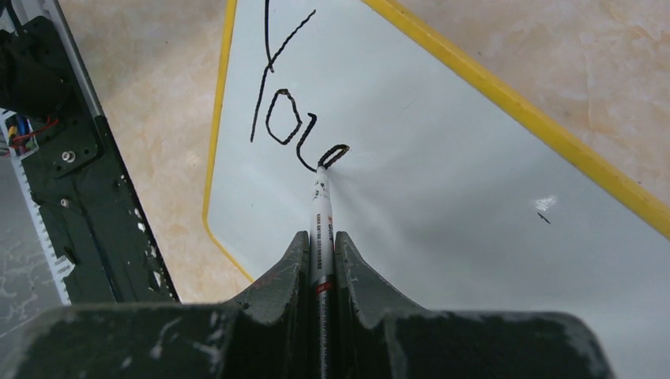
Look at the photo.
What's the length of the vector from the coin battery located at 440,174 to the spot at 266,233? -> The camera can't see the coin battery from here.
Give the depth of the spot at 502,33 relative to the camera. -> The depth is 338 millimetres.
